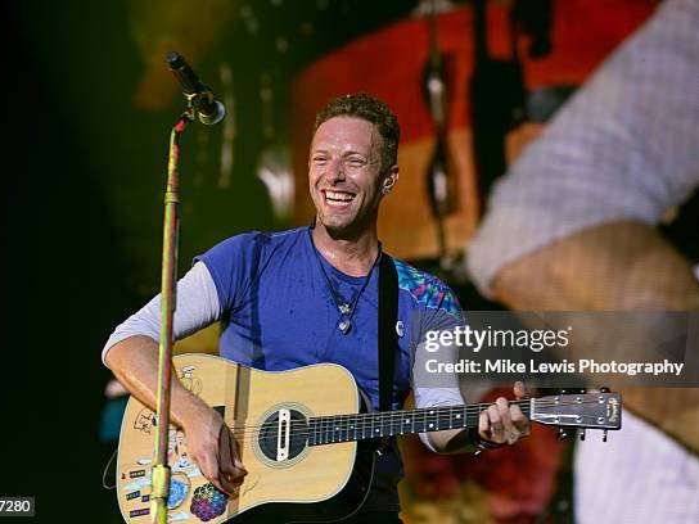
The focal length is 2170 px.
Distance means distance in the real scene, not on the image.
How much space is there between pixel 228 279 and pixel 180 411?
632mm

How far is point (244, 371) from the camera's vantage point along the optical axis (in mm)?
6866

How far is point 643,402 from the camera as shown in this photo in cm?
880

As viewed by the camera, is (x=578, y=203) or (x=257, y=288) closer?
(x=257, y=288)

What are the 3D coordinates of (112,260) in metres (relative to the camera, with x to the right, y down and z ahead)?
(-1.09, -0.01, 9.97)

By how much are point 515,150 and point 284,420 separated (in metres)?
3.08

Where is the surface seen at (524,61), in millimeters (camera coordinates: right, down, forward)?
(769, -881, 9519)

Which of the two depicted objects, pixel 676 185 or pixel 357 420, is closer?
pixel 357 420

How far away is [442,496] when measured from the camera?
921 centimetres

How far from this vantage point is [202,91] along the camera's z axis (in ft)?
19.0

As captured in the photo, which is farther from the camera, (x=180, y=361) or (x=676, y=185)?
(x=676, y=185)

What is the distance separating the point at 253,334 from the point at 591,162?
2707 millimetres

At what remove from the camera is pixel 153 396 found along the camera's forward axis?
6579 mm

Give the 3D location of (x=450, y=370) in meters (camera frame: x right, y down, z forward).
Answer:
(0.33, 0.35, 7.08)

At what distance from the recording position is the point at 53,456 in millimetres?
9798

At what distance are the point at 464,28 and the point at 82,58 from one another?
191 cm

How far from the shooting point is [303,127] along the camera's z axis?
9.80m

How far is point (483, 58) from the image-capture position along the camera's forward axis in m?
9.58

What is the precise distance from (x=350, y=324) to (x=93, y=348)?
3.18 m

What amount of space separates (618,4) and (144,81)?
2276 mm

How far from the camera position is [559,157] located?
930 cm
